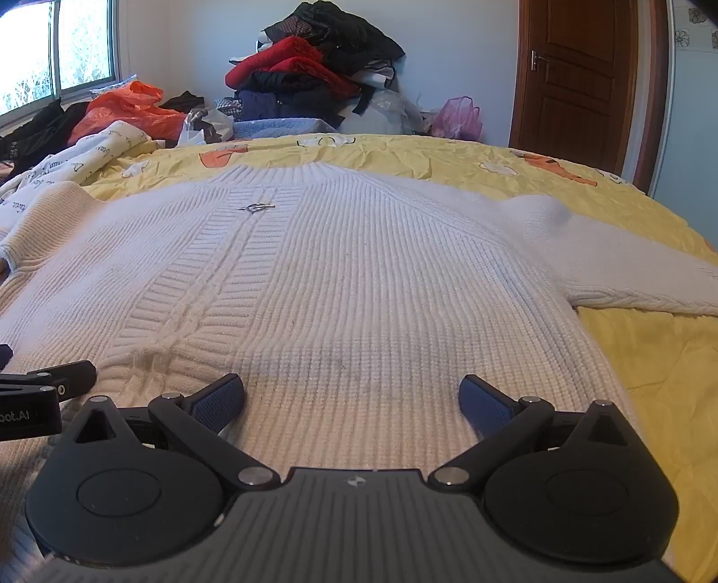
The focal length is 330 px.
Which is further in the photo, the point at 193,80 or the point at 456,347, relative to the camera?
the point at 193,80

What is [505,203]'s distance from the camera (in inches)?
12.01

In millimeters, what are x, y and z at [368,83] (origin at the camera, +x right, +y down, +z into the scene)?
(70, -1148, 1506)

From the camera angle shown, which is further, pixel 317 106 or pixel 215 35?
pixel 215 35

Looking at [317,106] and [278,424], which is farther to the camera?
[317,106]

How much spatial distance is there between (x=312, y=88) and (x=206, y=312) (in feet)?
5.05

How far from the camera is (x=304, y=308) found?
0.18 meters

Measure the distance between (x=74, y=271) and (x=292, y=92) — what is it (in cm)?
145.0

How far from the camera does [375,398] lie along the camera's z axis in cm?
13.5

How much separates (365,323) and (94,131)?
98.1 centimetres

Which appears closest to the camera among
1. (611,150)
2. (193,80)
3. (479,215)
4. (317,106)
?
(479,215)

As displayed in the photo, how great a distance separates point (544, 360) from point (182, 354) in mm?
179

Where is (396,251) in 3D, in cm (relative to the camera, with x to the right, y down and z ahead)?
(2.9, -3.4, 23.1)

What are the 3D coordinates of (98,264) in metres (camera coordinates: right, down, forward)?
(-0.221, -0.031, 0.226)

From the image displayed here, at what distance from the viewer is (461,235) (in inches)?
9.65

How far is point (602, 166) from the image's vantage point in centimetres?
170.2

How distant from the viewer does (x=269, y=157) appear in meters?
0.45

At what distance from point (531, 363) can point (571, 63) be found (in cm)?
234.5

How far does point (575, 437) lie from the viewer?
2.38 inches

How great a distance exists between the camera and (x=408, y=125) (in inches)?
63.56

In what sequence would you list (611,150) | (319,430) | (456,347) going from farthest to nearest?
(611,150)
(456,347)
(319,430)

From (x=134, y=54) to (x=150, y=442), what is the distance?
2857mm

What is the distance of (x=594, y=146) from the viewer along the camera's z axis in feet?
5.40
